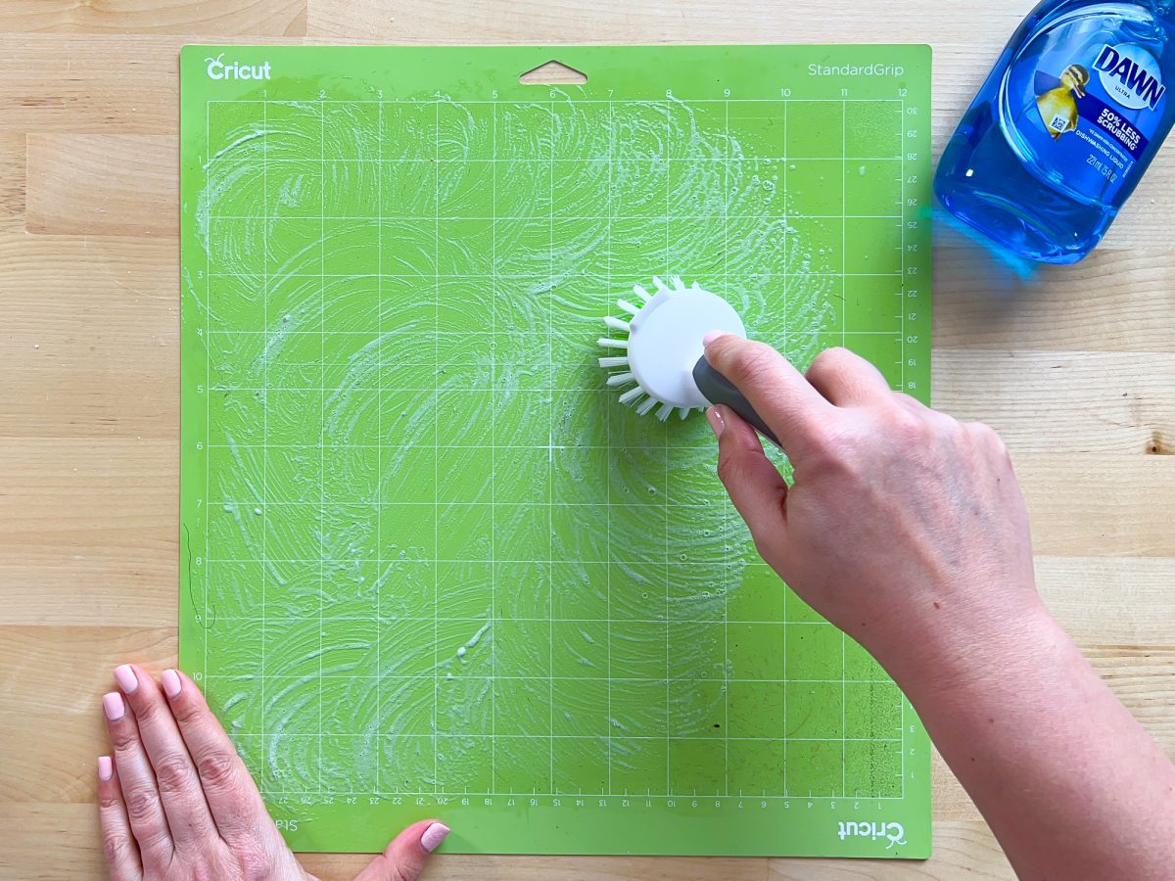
Width of the scrub brush greater than 4 cm? Write 1 for yes and 0 for no.
Answer: 1
Quick check: width of the cricut mat at <509, 457>?
Answer: Edge to edge, the cricut mat at <509, 457> spans 32.6 cm.
Depth of the cricut mat at <509, 457> from the viewer?
Answer: The depth of the cricut mat at <509, 457> is 47.7 cm.
